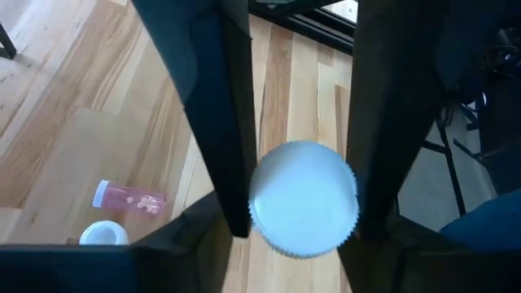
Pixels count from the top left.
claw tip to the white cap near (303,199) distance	1.7 in
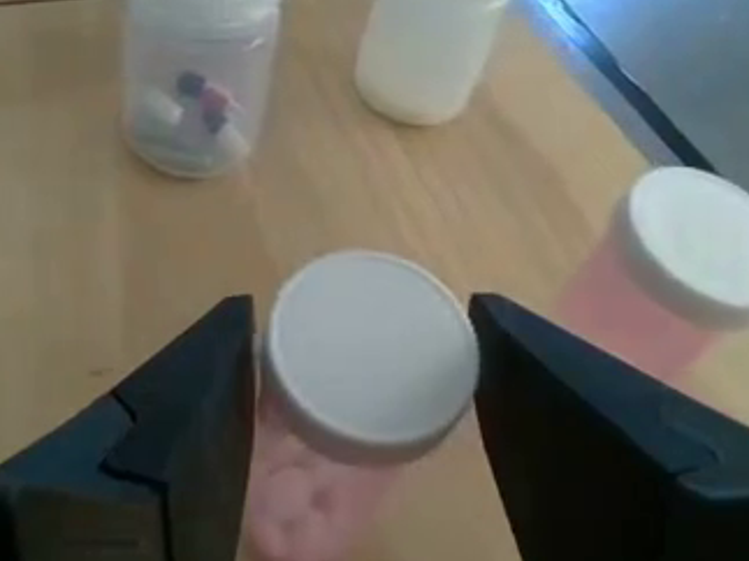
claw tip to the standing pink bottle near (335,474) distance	0.9 in
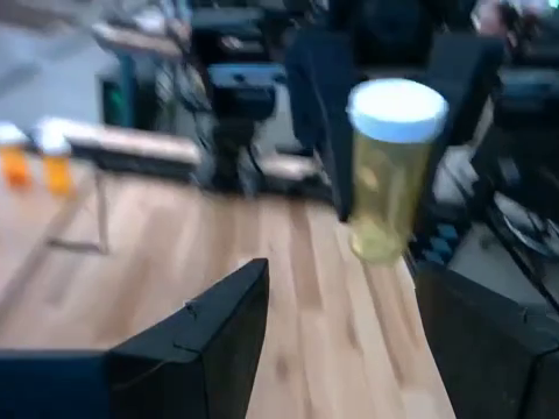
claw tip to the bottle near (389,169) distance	1.4 in
